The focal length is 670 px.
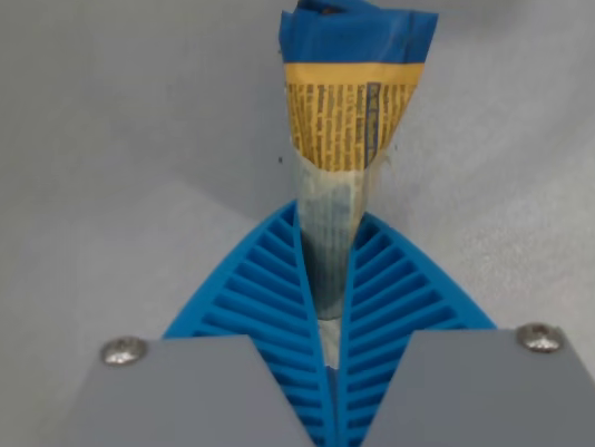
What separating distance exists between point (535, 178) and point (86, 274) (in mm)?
148

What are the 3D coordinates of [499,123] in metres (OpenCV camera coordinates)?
(0.061, -0.030, 0.202)

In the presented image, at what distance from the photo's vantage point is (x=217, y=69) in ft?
0.650

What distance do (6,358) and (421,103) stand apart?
6.49 inches

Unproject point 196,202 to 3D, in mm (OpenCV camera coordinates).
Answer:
(-32, -7, 215)

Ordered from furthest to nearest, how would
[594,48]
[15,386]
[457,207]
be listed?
[15,386] > [457,207] > [594,48]

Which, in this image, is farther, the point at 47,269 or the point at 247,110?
the point at 47,269

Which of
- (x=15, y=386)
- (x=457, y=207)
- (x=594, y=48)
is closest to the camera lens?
(x=594, y=48)

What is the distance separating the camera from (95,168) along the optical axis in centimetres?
21.1

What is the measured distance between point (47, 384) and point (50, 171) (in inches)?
3.14

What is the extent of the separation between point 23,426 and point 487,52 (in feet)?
0.671

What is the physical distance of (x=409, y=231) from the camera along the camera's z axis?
21.7 centimetres

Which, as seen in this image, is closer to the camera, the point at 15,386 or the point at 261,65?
the point at 261,65

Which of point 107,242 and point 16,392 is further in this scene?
point 16,392

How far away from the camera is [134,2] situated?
192 millimetres

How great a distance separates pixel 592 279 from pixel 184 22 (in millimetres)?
153

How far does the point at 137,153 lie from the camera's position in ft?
0.685

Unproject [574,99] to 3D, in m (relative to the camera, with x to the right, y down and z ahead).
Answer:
(0.083, -0.037, 0.199)

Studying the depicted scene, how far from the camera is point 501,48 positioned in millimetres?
194

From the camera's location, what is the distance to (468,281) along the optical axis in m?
0.223

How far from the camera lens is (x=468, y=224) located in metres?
0.215

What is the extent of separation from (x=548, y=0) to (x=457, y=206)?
6.6cm

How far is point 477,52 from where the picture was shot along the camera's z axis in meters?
0.194
